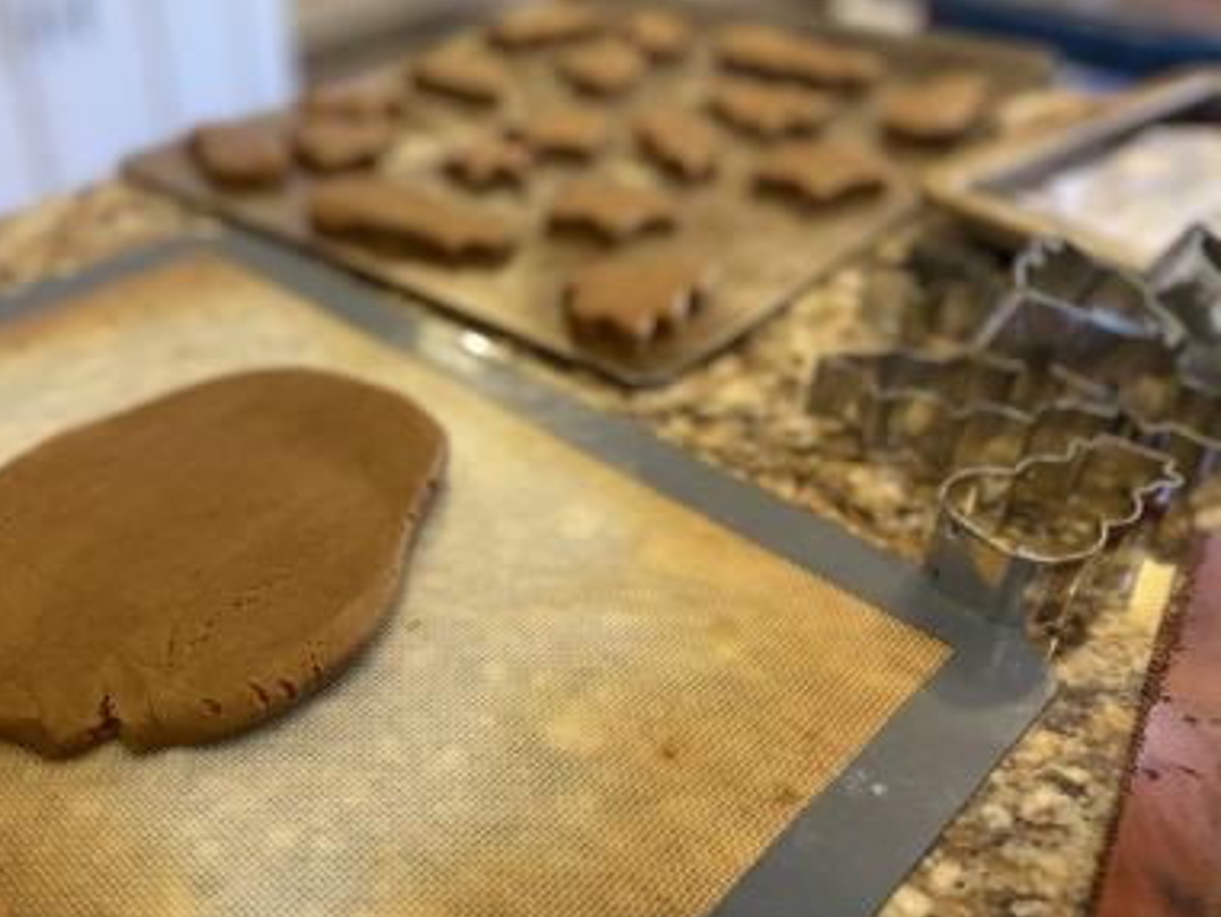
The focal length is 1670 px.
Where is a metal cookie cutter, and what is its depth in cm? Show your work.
Location: (956, 408)
Opposite edges: (809, 395), (1123, 418)
Size in pixels = √((1123 - 809)² + (418 - 395)²) = 315 px
True size ≈ 11.6 cm
Distance from the camera = focal length × true size / size in pixels = 1670 × 11.6 / 315 = 61.5 cm
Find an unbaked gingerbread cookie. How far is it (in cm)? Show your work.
Location: (411, 219)
Opposite edges: (312, 197), (514, 242)
Size in pixels = √((514 - 312)² + (242 - 197)²) = 207 px
True size ≈ 9.3 cm
Distance from the camera = focal length × true size / size in pixels = 1670 × 9.3 / 207 = 75.0 cm
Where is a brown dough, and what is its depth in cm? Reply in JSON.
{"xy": [171, 562], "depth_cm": 56.3}
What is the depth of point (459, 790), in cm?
50.4
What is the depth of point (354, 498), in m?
0.587
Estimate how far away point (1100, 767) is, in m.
0.507
